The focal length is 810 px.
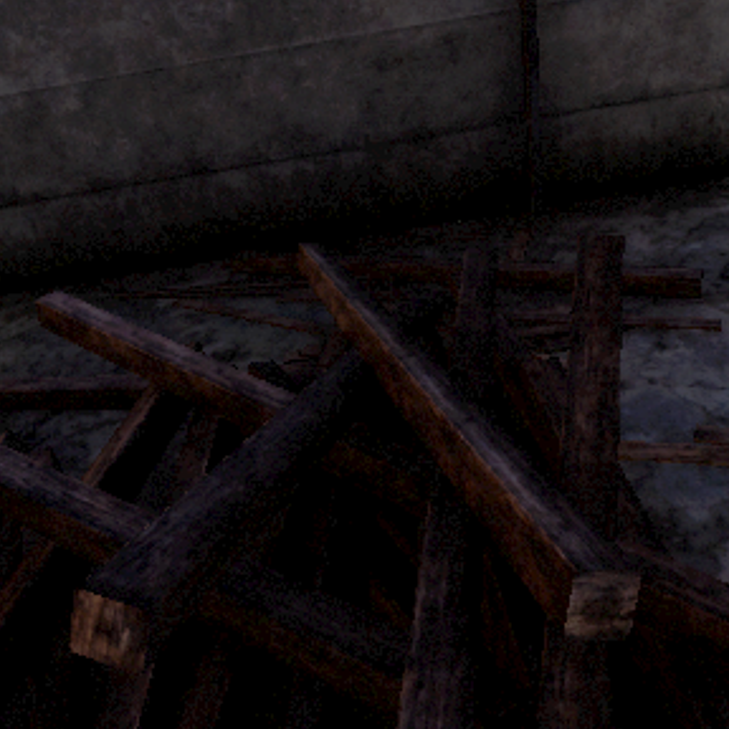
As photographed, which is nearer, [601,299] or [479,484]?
[479,484]

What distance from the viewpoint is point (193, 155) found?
9882mm

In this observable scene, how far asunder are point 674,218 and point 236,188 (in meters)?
5.33

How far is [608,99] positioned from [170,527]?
9060 mm

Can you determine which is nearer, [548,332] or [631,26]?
[548,332]

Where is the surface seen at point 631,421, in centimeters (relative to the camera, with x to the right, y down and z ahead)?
(199, 41, 631)

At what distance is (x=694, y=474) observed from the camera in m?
5.69

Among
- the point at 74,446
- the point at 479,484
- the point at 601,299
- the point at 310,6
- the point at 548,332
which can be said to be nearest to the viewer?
the point at 479,484

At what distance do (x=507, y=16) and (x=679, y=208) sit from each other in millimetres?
3126

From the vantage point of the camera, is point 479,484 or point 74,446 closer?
point 479,484

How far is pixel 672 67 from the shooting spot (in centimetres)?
1002

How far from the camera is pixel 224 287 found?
31.1 feet

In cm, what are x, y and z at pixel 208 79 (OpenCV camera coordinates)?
(-190, -345, 947)

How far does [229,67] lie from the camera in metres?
9.43

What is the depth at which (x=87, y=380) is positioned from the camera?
7511mm

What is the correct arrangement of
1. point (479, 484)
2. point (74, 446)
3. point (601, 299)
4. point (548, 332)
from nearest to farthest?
point (479, 484)
point (601, 299)
point (74, 446)
point (548, 332)

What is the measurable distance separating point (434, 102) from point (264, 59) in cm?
214

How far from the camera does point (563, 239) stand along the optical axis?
9.67 m

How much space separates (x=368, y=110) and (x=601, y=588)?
8274 mm

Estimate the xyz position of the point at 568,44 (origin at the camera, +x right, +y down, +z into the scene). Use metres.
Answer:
(2.44, -3.89, 9.75)

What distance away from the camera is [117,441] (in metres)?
5.14

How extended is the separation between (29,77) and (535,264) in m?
6.28

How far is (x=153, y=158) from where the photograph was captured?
9.84 metres
